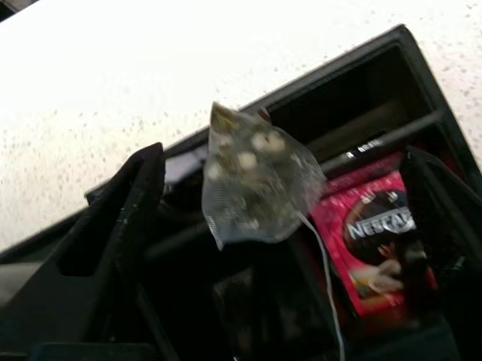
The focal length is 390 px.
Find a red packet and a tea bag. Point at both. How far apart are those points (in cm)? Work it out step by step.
Red packet: at (377, 238), depth ≈ 19.0 cm
Tea bag: at (253, 181), depth ≈ 14.8 cm
Gap across the image ≈ 6.7 cm
Depth gap = 19.0 - 14.8 = 4.2 cm
Straight-line distance = √(gap across the image² + depth gap²) = √(6.7² + 4.2²) = 7.9 cm
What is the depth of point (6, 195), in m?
0.305
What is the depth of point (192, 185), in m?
0.188
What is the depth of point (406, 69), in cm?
17.0
